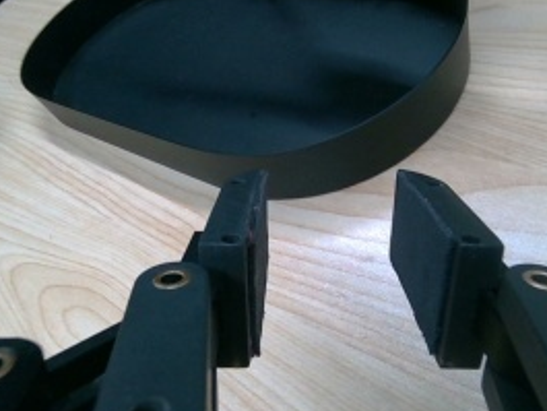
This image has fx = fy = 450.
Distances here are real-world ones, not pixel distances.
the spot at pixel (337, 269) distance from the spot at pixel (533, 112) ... 0.099 meters
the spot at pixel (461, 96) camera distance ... 0.187 meters
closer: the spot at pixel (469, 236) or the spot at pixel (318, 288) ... the spot at pixel (469, 236)
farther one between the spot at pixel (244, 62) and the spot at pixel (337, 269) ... the spot at pixel (244, 62)
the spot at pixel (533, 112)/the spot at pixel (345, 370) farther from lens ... the spot at pixel (533, 112)
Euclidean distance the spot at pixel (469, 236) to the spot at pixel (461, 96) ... 0.135 meters
